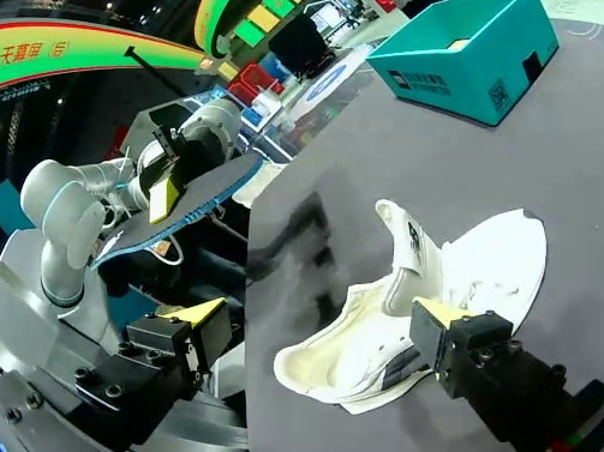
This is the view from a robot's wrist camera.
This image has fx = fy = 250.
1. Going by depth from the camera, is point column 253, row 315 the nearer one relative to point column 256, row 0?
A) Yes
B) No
A) Yes
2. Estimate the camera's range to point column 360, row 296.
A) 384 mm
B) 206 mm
B) 206 mm
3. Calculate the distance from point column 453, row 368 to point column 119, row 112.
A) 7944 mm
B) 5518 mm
A) 7944 mm
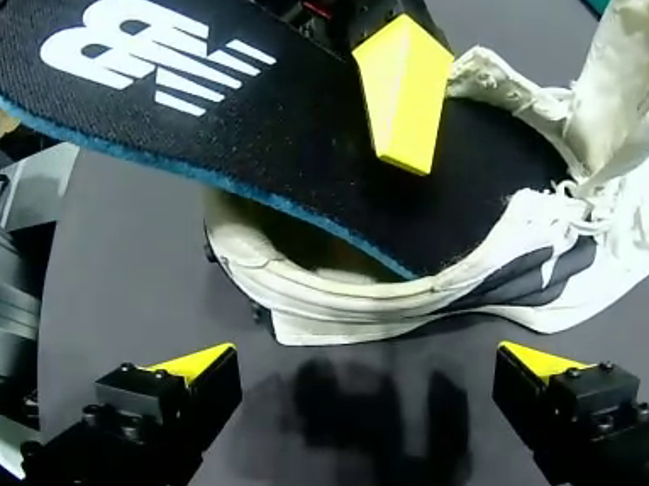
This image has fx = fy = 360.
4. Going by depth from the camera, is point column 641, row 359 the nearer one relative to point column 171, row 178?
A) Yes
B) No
A) Yes
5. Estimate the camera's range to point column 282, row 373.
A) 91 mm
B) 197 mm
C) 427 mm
B) 197 mm
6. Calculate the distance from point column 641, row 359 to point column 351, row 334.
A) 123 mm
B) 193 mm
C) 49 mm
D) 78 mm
B) 193 mm
